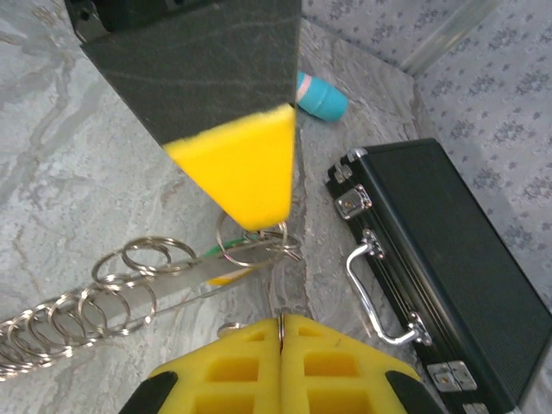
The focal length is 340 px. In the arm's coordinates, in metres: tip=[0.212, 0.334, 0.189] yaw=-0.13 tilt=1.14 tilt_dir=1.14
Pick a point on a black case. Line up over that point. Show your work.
Black case: at (449, 259)
Going straight down, the gripper lands at: (136, 395)
Gap right in the image ≈ 0.276 m
Gap up in the image ≈ 0.131 m
Image right, in the arm's axes = (cos(yaw), sin(yaw)) = (cos(-0.13), sin(-0.13)) = (0.992, -0.130)
Image up, in the arm's axes = (-sin(yaw), cos(yaw)) = (0.130, 0.992)
Move = gap right × image right + gap up × image up = 0.276 × (0.992, -0.130) + 0.131 × (0.130, 0.992) = (0.291, 0.094) m
Target = tip + move = (0.212, 0.334) + (0.291, 0.094) = (0.503, 0.428) m
Distance to move = √(0.291² + 0.094²) = 0.306 m
Lined up before the move (within 0.02 m)? 0.306 ≥ 0.02, so no
